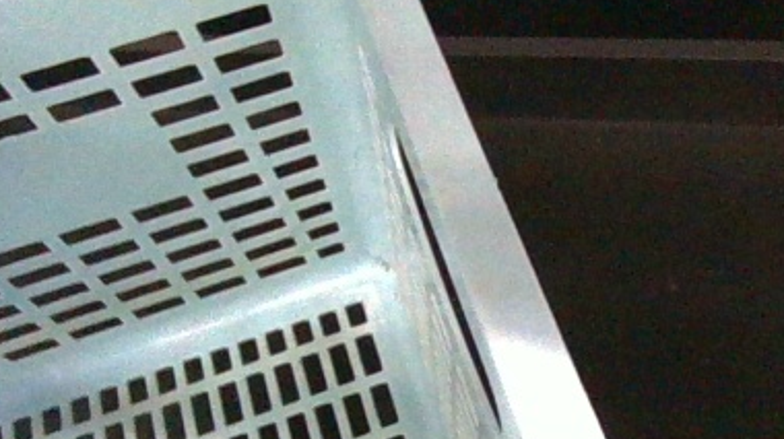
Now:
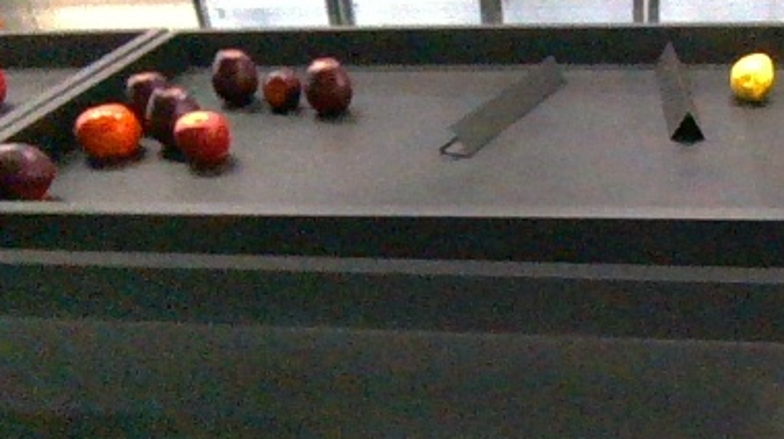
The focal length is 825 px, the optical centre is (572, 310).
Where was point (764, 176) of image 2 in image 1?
out of view
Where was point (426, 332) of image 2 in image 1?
[544, 122]
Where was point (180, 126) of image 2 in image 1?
out of view
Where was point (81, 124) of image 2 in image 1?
out of view
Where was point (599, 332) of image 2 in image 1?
[741, 121]
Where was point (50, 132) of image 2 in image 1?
out of view
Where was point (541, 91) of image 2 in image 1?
out of view
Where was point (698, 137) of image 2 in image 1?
out of view
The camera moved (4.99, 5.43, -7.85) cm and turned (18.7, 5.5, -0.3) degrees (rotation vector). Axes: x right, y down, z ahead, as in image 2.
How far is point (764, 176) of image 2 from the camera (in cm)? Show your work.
Match in image 1: out of view, so can't triangulate
Depth by eye: about 110.2 cm
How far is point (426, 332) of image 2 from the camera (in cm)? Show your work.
Match in image 1: (544, 122)
Lens distortion: small
Without the rotation = (544, 122) rotated by (-18.7, -5.5, 0.3) degrees = (465, 394)
Disparity in y = 394 - 332 = 62 px
Pixels from centre = 394 - 310 = 84 px
Depth = (focal length * move down - pixels from centre * move ahead) / disparity = (825 * 5.43 - 84 * (-7.85)) / 62 = (4479.75 - (-659.4)) / 62 = 5139.15 / 62 = 82.9 cm
